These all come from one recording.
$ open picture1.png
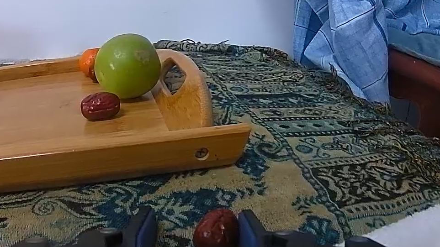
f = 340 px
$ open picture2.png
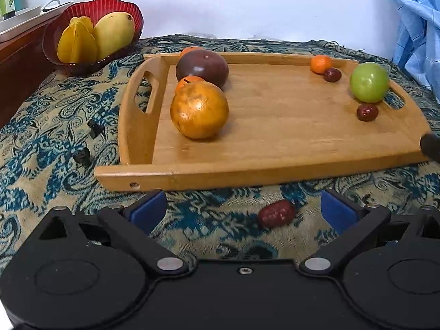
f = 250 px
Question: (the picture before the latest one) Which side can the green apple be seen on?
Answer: Left

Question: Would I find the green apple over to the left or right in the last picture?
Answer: Right

